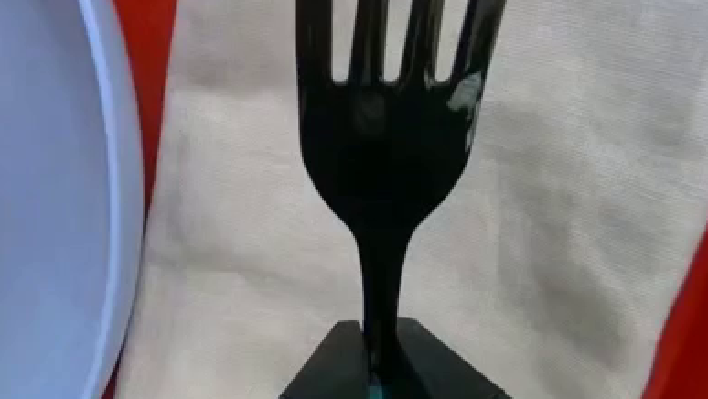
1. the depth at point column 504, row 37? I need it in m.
Roughly 0.128 meters.
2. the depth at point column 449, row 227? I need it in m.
Roughly 0.136 meters.
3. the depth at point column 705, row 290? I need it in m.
Roughly 0.122 meters.
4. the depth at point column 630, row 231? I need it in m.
Roughly 0.123 meters.
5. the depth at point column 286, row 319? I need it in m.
Roughly 0.148 meters.
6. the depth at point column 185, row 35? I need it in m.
Roughly 0.146 meters.
